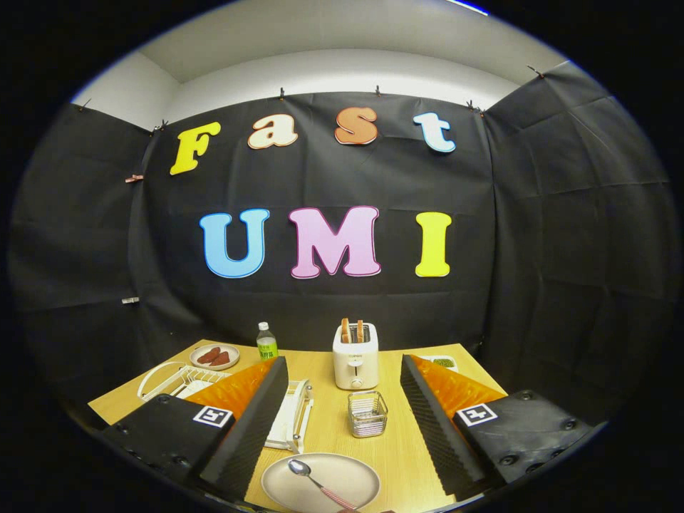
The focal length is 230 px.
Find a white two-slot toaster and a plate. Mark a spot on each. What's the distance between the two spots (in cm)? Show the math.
White two-slot toaster: at (357, 353), depth ≈ 55.6 cm
Plate: at (201, 350), depth ≈ 74.6 cm
Difference in the image plane ≈ 62.5 cm
Depth difference = 74.6 - 55.6 = 19.0 cm
Distance = sqrt(difference in the image plane^2 + depth difference^2) = sqrt(62.5^2 + 19.0^2) = 65.3 cm
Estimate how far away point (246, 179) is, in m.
0.885
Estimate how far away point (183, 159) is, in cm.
84.6
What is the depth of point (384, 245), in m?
0.929
